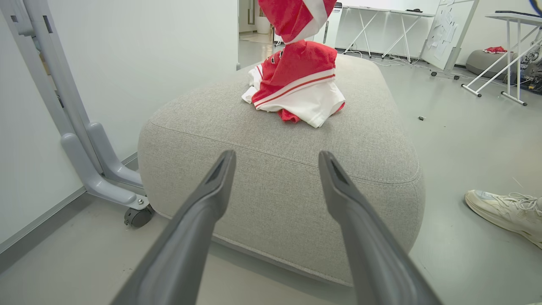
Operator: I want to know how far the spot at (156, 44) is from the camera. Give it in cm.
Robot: 66.0 cm
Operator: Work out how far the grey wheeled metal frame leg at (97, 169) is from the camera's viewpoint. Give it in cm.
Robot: 54.9 cm
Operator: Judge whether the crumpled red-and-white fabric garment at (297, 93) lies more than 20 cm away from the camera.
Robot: Yes
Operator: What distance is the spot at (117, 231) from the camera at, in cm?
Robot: 51.3 cm
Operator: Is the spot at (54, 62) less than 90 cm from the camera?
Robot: Yes
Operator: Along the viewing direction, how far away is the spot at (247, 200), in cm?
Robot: 32.8 cm
